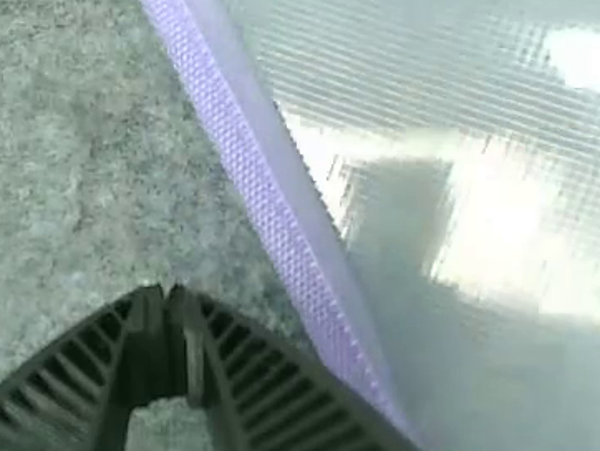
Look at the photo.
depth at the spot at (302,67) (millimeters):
168
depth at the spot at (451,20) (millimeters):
175
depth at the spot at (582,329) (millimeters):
158
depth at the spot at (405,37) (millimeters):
172
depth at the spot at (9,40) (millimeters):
169
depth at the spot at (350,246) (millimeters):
156
